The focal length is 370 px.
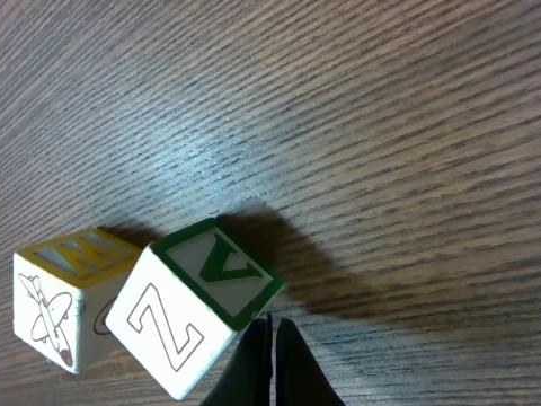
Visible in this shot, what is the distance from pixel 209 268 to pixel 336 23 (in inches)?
2.65

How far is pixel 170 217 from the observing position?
120mm

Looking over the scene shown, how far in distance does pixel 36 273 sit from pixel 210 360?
60 millimetres

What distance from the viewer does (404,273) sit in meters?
0.09

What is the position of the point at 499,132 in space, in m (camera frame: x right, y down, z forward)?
(0.049, -0.015, 0.077)

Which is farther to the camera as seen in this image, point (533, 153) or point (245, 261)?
point (245, 261)

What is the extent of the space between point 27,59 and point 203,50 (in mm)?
77

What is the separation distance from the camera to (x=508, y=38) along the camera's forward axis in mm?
73

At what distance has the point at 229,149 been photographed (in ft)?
0.35

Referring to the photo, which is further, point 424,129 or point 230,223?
point 230,223

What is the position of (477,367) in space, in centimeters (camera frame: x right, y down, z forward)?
(5.1, 4.0, 8.8)

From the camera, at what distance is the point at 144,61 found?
0.367 ft

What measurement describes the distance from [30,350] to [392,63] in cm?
19.6

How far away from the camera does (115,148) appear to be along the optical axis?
4.88 inches

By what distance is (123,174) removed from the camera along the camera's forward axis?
125 mm

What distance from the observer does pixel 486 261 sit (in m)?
0.08

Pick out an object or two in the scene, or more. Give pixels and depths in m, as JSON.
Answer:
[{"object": "yellow-edged cube", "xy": [58, 299], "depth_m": 0.104}]
